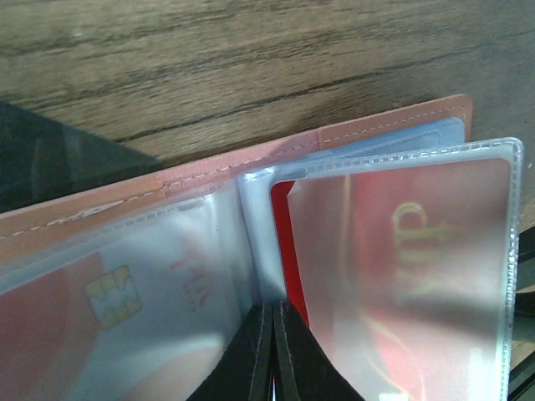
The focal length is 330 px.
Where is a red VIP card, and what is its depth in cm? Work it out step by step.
Pixel: (394, 254)
Edges: (286, 282), (503, 279)
Apparent size = √((503 − 286)² + (282 − 279)²) = 217 px
Physical size ≈ 5.3 cm
Depth = focal length × physical size / apparent size = 330 × 5.3 / 217 = 8.1 cm
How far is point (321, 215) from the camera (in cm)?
8.2
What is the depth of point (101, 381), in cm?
7.1
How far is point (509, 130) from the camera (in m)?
0.13
